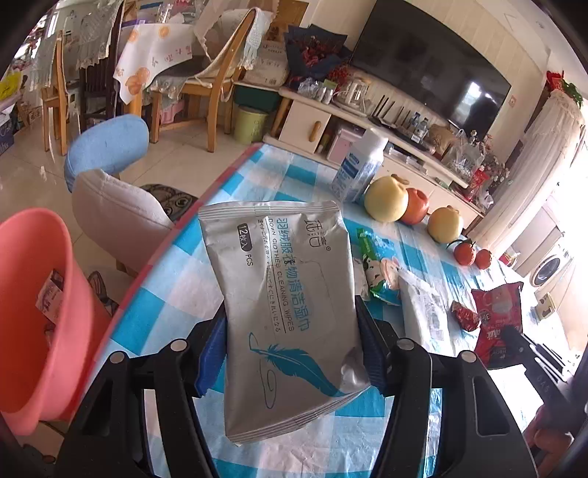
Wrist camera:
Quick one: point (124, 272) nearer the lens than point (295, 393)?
No.

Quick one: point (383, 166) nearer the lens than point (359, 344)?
No.

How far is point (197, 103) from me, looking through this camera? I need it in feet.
4.7 feet.

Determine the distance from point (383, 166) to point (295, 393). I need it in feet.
4.8 feet.

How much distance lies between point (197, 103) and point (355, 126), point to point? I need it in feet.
4.0 feet.

